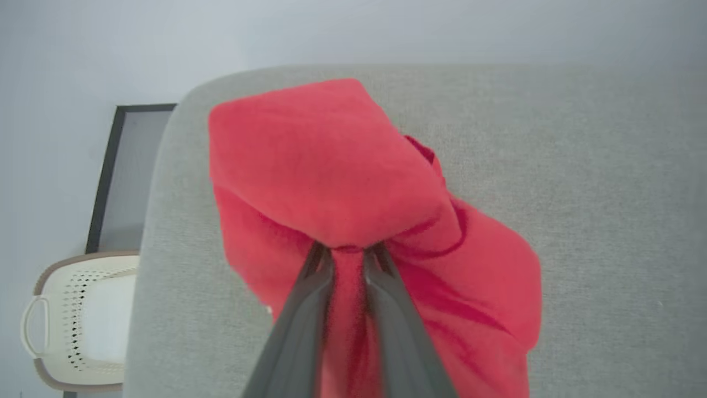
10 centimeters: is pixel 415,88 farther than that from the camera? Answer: Yes.
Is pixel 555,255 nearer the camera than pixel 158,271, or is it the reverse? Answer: Pixel 555,255.
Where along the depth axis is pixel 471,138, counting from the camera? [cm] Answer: Roughly 24.0 centimeters.
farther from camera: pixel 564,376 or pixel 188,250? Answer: Pixel 188,250.
